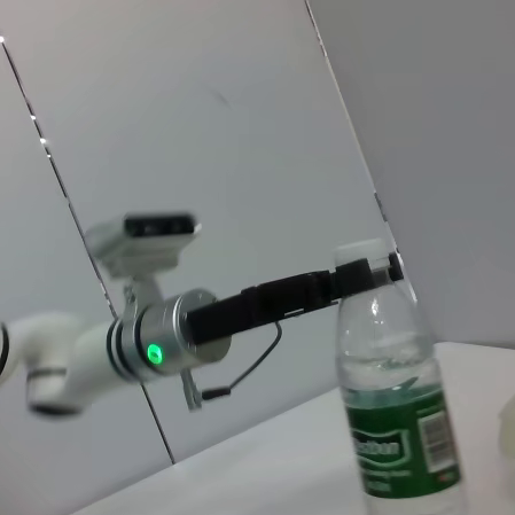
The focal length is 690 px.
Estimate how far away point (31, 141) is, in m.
0.84
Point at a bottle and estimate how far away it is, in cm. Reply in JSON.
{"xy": [389, 373], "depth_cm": 44.2}
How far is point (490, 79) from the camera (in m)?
0.70
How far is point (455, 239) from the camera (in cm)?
84.2
